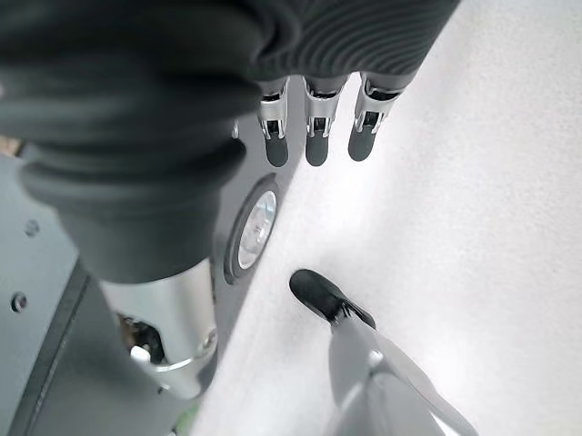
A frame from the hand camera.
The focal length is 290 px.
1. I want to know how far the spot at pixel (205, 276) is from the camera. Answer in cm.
8.0 cm
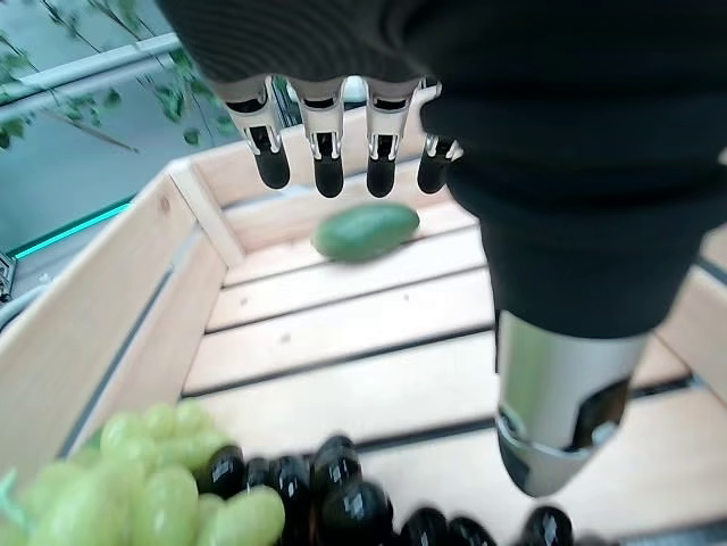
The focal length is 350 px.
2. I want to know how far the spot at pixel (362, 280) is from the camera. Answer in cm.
33.3 cm
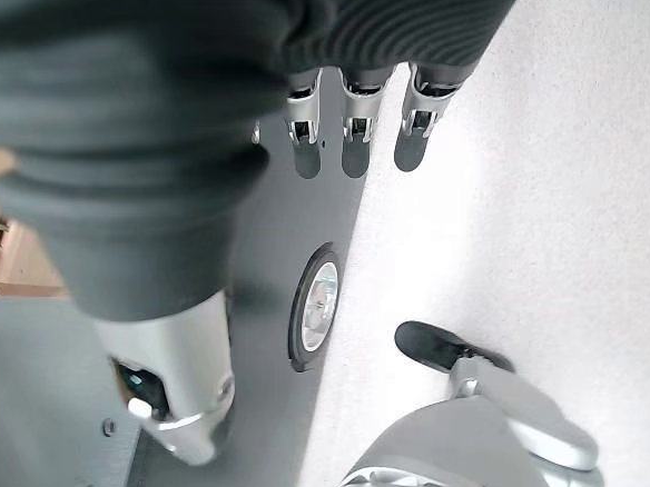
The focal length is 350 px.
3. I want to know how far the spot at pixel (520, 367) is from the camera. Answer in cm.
56.6 cm
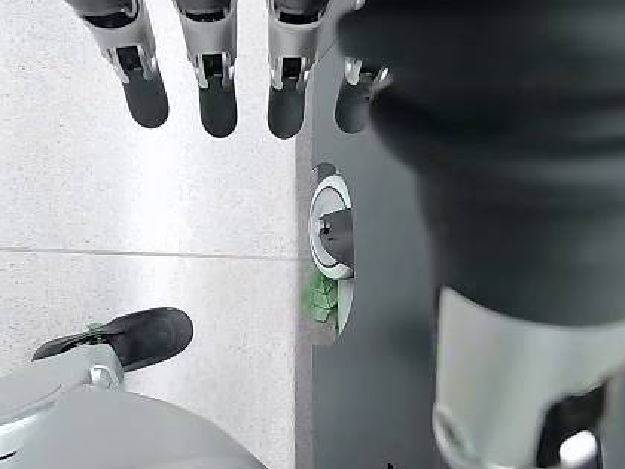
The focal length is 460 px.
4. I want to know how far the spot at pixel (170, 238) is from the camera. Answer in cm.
64.6 cm
